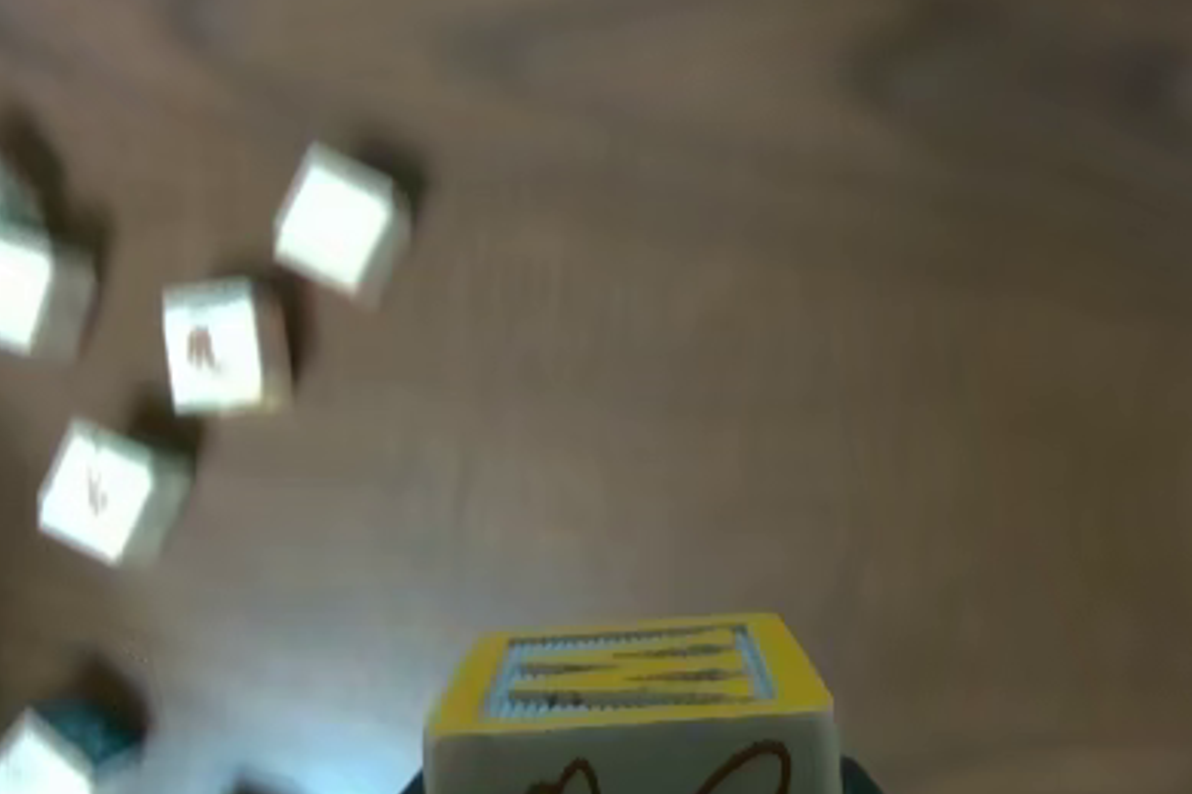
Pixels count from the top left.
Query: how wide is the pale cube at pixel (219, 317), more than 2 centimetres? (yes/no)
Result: yes
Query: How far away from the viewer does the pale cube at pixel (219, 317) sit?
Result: 31.3 centimetres
